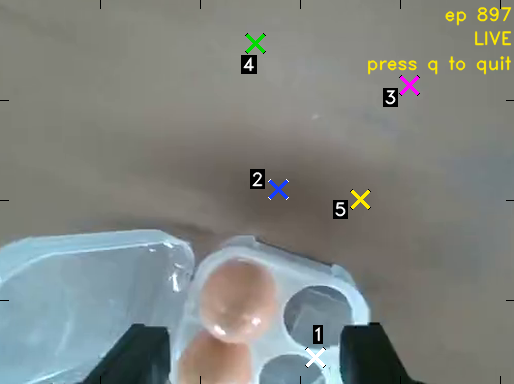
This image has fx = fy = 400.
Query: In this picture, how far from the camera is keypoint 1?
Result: 230 mm
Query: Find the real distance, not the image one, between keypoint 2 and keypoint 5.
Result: 51 mm
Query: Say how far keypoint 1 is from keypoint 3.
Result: 169 mm
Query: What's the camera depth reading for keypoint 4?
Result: 236 mm
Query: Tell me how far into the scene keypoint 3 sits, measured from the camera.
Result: 230 mm
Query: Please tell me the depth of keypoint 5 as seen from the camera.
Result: 243 mm
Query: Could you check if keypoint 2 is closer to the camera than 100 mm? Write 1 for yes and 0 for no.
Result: 0
